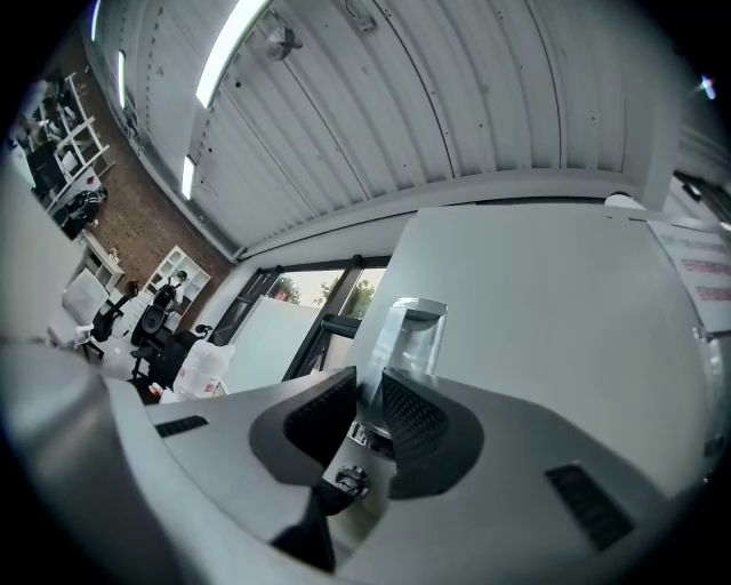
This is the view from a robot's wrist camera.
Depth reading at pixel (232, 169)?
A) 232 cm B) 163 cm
B) 163 cm
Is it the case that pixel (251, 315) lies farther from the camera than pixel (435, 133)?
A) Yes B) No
A) Yes
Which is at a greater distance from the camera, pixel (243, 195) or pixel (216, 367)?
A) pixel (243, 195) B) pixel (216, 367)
A) pixel (243, 195)
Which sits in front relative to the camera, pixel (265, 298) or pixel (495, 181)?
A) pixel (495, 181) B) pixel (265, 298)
A) pixel (495, 181)
